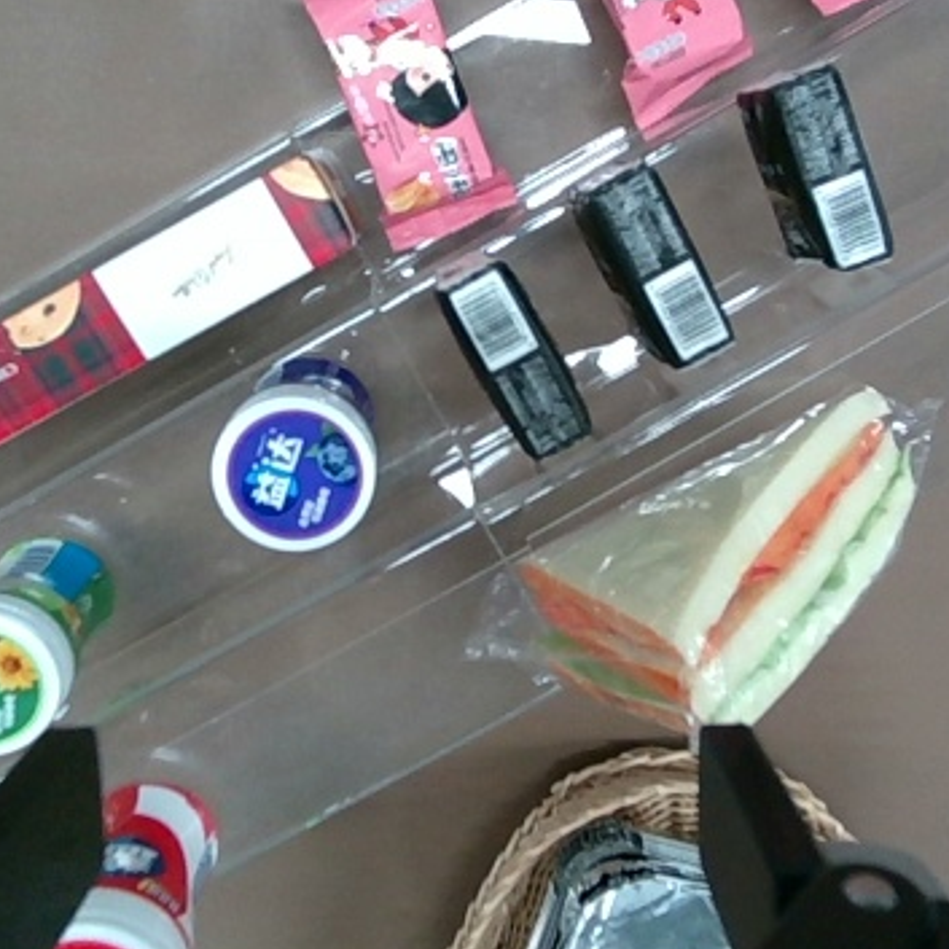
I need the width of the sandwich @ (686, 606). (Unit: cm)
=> 7.2 cm
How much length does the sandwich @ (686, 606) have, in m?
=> 0.135 m
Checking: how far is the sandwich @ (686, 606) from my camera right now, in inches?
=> 11.3 in
